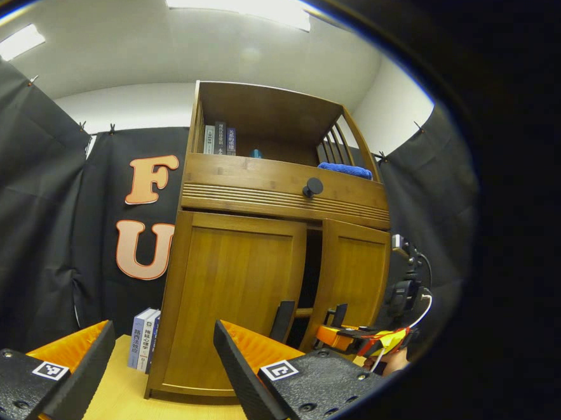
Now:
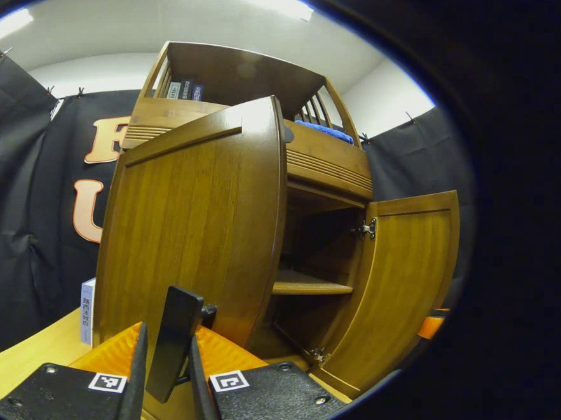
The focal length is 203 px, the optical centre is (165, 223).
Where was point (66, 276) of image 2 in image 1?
[106, 308]
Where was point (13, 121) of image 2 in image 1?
[51, 159]
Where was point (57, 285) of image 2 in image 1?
[97, 316]
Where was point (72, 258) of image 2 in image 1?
[114, 292]
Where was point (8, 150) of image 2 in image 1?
[49, 188]
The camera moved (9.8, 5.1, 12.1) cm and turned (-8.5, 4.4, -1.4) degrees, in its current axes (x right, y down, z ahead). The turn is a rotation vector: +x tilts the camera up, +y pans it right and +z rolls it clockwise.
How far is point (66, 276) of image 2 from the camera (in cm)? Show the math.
Same point in image 1: (106, 308)
Lens distortion: too large to triangulate
Depth ≈ 87.8 cm
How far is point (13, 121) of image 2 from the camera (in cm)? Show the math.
Same point in image 1: (51, 159)
Lens distortion: too large to triangulate
Depth ≈ 66.9 cm
